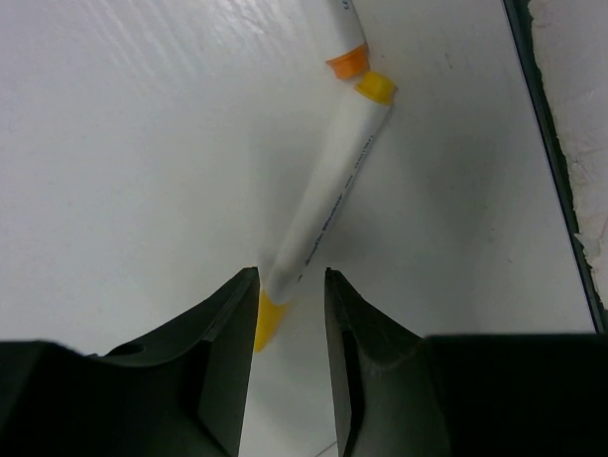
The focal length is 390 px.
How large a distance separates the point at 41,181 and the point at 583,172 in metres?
0.197

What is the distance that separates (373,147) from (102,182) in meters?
0.102

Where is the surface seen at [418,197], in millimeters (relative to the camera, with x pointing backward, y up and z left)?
(-141, 11, -42)

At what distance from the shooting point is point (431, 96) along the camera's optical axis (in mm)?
124

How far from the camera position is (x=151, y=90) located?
0.131m

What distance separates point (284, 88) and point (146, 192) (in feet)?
0.217

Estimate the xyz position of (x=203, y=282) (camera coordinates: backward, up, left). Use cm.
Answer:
(-16.7, -2.3, 4.3)

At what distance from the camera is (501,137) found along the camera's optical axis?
129 mm

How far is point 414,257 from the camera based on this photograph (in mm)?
153

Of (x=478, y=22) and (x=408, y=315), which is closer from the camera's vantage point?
(x=478, y=22)

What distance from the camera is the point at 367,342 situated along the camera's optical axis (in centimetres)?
7.8

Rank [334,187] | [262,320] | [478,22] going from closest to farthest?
[478,22] → [334,187] → [262,320]

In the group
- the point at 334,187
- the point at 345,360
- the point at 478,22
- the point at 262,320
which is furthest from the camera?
the point at 262,320

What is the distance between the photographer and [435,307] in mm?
164

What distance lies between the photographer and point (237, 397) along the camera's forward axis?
0.106 metres

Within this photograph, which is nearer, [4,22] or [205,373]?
[205,373]

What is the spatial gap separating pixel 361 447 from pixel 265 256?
0.098m

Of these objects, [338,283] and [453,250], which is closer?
[338,283]

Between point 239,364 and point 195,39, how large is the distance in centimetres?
9.9

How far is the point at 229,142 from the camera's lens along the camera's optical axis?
0.449ft

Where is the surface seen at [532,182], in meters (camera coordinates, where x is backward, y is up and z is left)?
(-0.135, 0.016, -0.080)

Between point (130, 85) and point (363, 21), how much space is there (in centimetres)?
7.9

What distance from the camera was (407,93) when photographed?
12.5 centimetres
